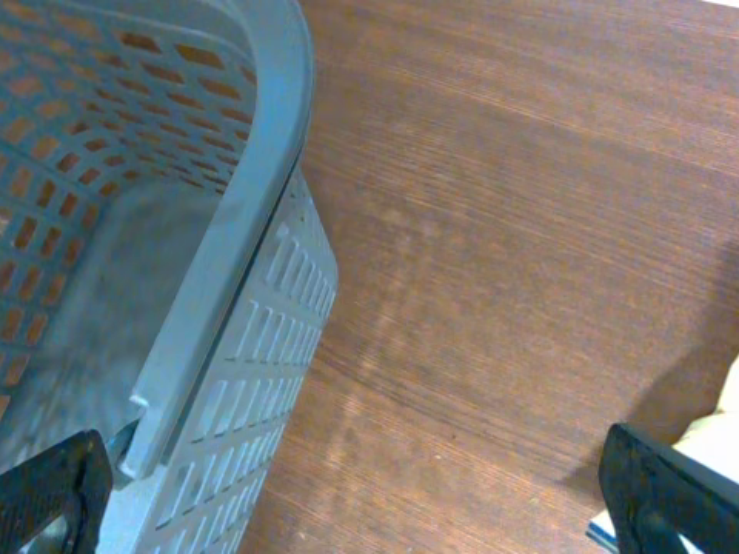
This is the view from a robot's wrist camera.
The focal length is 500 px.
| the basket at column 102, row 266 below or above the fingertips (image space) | above |
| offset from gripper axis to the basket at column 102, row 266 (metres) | left: 0.227 and down: 0.113 |
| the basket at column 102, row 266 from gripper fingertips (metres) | 0.416 |
